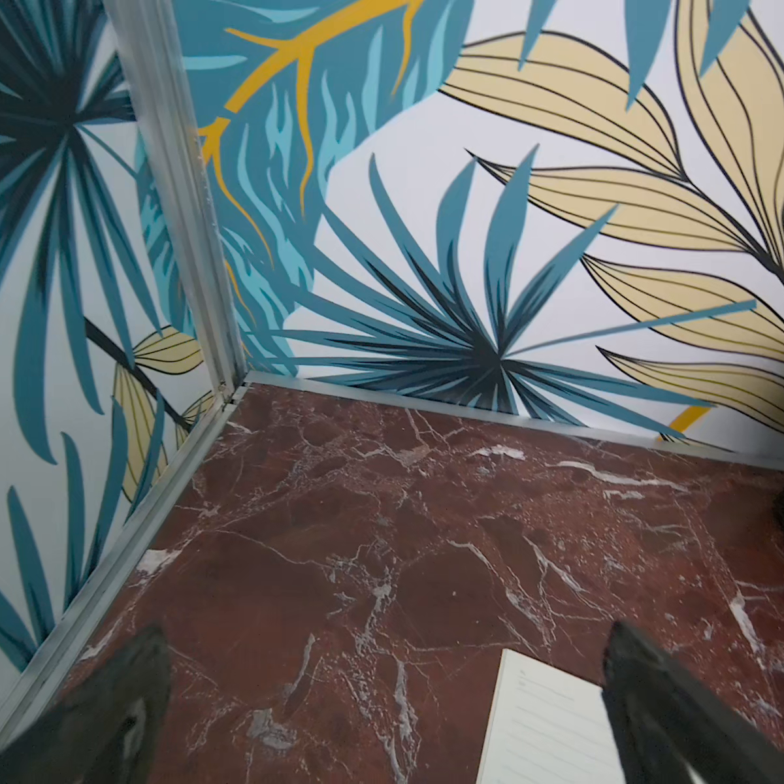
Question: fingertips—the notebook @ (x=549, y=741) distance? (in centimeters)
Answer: Estimated at 25.7 centimetres.

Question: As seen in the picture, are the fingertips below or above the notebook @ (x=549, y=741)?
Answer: In the picture, the fingertips are above the notebook @ (x=549, y=741).

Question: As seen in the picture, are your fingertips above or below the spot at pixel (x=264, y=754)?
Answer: The fingertips appear above the spot at pixel (x=264, y=754) in the picture.

